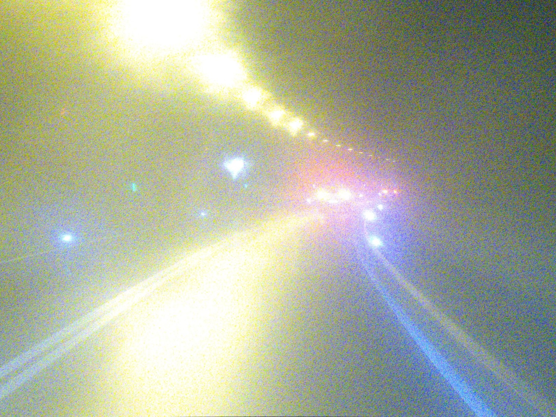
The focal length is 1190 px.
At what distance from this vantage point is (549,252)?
14.6 meters

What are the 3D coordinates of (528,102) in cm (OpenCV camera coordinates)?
(340, -143, 1622)

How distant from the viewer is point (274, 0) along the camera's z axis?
74.6ft

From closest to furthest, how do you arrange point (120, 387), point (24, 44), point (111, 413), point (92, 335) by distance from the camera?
point (111, 413) → point (120, 387) → point (92, 335) → point (24, 44)

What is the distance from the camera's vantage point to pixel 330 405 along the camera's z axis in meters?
8.37

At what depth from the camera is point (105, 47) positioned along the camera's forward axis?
98.4 ft

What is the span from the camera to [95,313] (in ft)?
44.3

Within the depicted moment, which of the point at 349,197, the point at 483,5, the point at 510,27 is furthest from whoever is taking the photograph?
the point at 349,197

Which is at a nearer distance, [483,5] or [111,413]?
[111,413]

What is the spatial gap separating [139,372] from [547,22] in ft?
24.1

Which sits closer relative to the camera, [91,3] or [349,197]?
[91,3]

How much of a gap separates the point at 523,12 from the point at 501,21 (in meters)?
1.79

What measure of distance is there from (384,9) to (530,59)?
832 cm

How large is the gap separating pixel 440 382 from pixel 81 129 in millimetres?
28136

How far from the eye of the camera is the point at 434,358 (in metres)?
10.8

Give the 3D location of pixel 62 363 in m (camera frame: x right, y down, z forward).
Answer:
(-1.82, 1.30, 10.05)

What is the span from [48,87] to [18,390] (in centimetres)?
2351

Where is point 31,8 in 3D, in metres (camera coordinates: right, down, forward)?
(-4.77, -3.84, 22.94)

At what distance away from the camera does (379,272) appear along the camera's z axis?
69.2ft

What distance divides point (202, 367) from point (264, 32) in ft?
60.5

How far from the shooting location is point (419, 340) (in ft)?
39.5

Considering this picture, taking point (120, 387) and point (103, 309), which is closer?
point (120, 387)

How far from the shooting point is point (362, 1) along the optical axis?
22.6 meters
